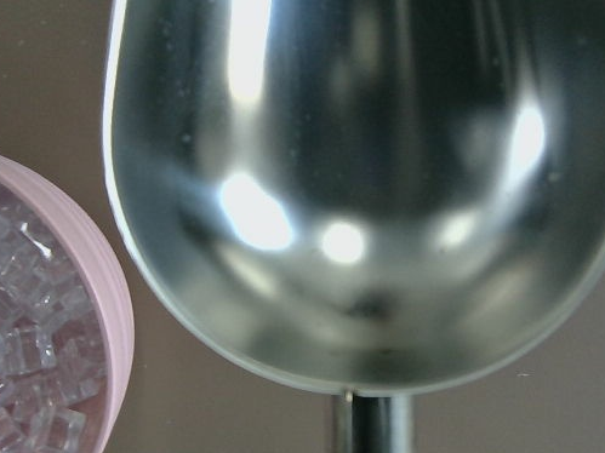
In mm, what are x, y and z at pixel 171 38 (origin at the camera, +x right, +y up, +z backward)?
(-31, 45, -136)

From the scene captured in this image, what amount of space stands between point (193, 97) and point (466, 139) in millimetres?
69

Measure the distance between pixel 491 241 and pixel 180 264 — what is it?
7.6 centimetres

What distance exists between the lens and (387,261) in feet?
0.46

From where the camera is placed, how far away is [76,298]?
0.27 m

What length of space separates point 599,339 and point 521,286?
0.685 feet

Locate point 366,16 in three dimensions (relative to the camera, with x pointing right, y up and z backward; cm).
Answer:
(1.6, 5.1, -13.9)

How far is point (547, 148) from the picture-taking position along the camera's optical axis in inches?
5.54

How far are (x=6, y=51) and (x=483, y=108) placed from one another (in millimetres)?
274

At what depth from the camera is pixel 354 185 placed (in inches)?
5.59

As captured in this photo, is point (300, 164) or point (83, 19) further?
point (83, 19)

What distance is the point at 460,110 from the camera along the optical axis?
0.465 feet

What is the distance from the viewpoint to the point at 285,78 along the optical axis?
0.464 ft

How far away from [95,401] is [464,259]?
226mm

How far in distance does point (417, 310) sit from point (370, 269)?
15 millimetres

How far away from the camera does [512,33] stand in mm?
140

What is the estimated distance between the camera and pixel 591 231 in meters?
0.14

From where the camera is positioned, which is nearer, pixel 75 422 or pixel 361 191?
pixel 361 191

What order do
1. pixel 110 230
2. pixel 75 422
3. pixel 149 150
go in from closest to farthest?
pixel 149 150, pixel 75 422, pixel 110 230

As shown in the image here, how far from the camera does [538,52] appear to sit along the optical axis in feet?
0.46

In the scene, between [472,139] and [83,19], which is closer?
[472,139]

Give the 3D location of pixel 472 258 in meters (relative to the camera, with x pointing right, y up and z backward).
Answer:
(0.042, -0.008, -0.138)

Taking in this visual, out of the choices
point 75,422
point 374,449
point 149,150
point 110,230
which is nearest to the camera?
point 374,449
